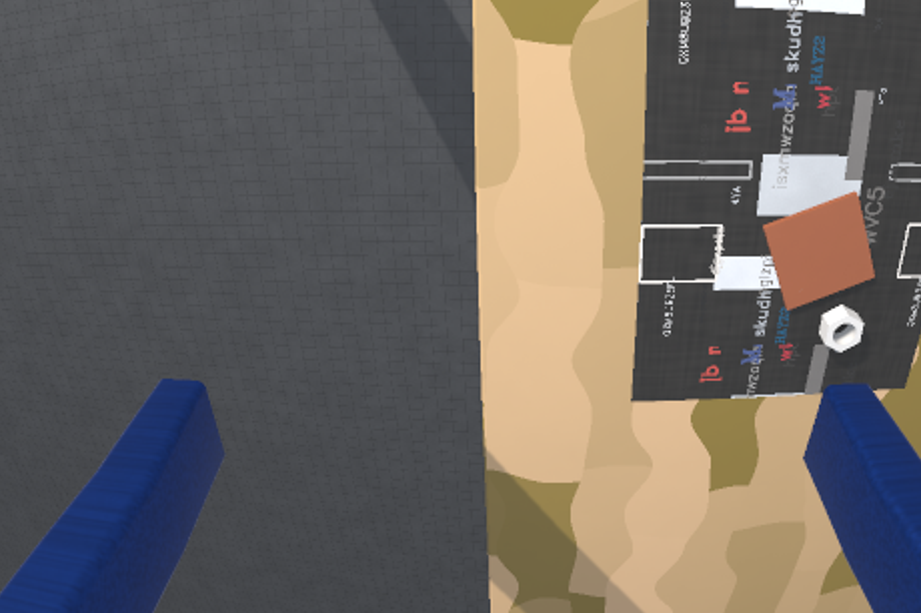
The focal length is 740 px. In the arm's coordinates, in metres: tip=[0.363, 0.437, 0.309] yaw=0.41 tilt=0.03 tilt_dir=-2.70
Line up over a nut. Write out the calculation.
Nut: pixel (845, 335)
Where the gripper would land: (531, 53)
Error right in the picture ≈ 0.214 m
Error up in the picture ≈ -0.175 m
Picture right, in the arm's axes = (cos(yaw), sin(yaw)) = (cos(0.41), sin(0.41)) = (0.917, 0.399)
Picture up, in the arm's axes = (-sin(yaw), cos(yaw)) = (-0.399, 0.917)
Move = error right · picture right + error up · picture up = 0.214 · (0.917, 0.399) + (-0.175) · (-0.399, 0.917) = (0.266, -0.075) m
New position = tip + move = (0.363, 0.437) + (0.266, -0.075) = (0.629, 0.362) m
Distance to move = √(0.266² + (-0.075)²) = 0.276 m
Already lined up (within 0.02 m)? 0.276 ≥ 0.02, so no
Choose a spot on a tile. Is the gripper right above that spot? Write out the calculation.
Tile: pixel (819, 251)
Where the gripper would land: (531, 53)
Error right in the picture ≈ 0.182 m
Error up in the picture ≈ -0.114 m
Picture right, in the arm's axes = (cos(yaw), sin(yaw)) = (cos(0.41), sin(0.41)) = (0.917, 0.399)
Picture up, in the arm's axes = (-sin(yaw), cos(yaw)) = (-0.399, 0.917)
Move = error right · picture right + error up · picture up = 0.182 · (0.917, 0.399) + (-0.114) · (-0.399, 0.917) = (0.212, -0.032) m
New position = tip + move = (0.363, 0.437) + (0.212, -0.032) = (0.575, 0.405) m
Distance to move = √(0.212² + (-0.032)²) = 0.214 m
Lined up (within 0.02 m)? 0.214 ≥ 0.02, so no
